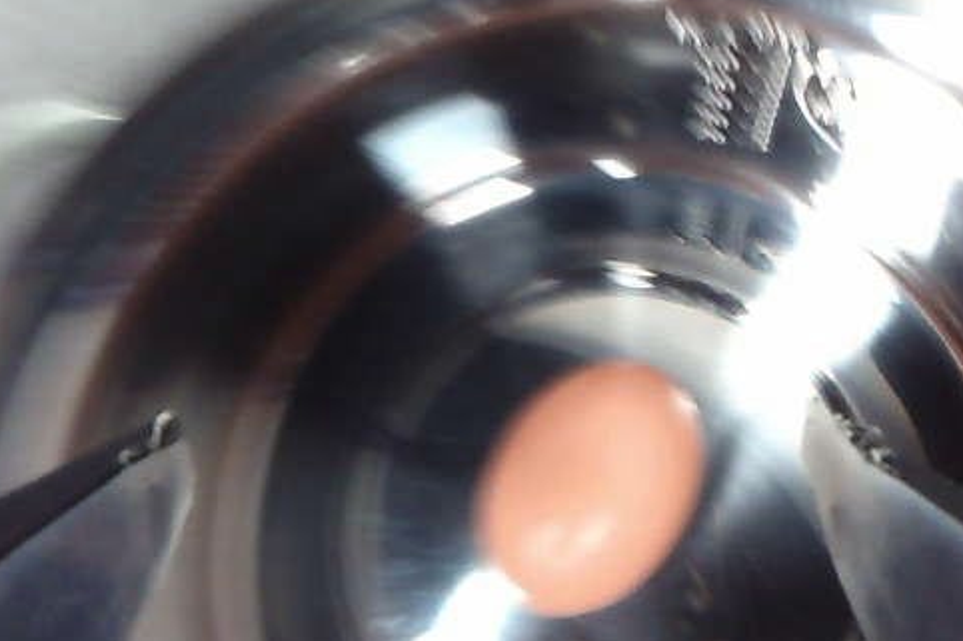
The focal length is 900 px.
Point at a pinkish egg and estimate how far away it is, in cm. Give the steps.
Position in the image: (590, 486)
Endpoints: (505, 574), (684, 395)
Size in the image = sqrt((684 - 505)^2 + (574 - 395)^2) = 253 px
Real size ≈ 5.5 cm
Depth = focal length * real size / size in the image = 900 * 5.5 / 253 = 19.6 cm
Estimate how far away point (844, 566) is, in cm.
12.2
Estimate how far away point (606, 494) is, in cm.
18.6
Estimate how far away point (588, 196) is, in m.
0.229
